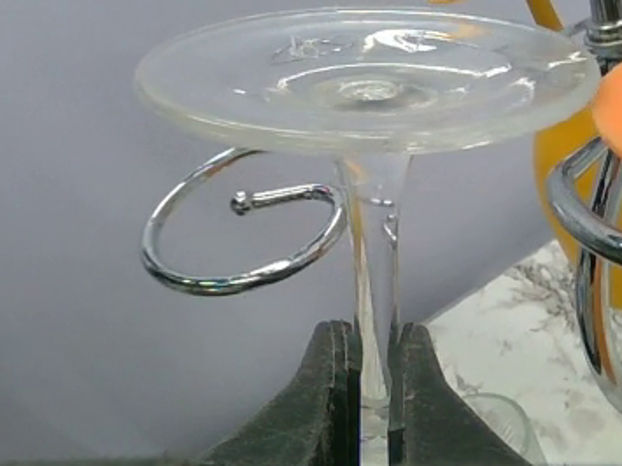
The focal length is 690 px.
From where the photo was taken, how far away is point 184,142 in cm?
57.0

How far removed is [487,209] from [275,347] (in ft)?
0.815

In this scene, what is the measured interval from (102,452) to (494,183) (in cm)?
44.4

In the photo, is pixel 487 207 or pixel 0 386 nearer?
pixel 0 386

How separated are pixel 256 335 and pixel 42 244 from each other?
196 millimetres

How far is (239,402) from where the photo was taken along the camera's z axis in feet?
2.173

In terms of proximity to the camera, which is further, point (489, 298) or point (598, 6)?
point (489, 298)

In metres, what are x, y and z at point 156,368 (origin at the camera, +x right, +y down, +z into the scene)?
(-0.134, 0.120, 0.626)

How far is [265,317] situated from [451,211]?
0.673 ft

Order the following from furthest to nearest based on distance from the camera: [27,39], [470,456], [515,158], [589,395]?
1. [515,158]
2. [27,39]
3. [589,395]
4. [470,456]

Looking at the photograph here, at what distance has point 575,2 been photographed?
0.636 m

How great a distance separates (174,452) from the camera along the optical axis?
0.659 meters

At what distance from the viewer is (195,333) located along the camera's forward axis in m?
0.626

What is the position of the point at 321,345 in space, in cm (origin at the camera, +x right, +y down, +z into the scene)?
(0.2, 2.1, 12.9)

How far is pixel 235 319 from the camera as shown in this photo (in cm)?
63.4

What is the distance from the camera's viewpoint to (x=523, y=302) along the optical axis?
1.960 ft

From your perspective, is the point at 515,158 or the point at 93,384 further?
the point at 515,158

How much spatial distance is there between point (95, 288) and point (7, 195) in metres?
0.098

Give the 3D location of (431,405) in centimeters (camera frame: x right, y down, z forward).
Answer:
(1.7, 2.4, 9.4)

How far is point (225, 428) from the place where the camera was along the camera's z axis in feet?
2.189

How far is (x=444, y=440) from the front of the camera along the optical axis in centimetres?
8.1

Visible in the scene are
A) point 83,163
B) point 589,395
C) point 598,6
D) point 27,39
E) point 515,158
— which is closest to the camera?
point 598,6

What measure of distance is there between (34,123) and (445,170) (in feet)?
1.144
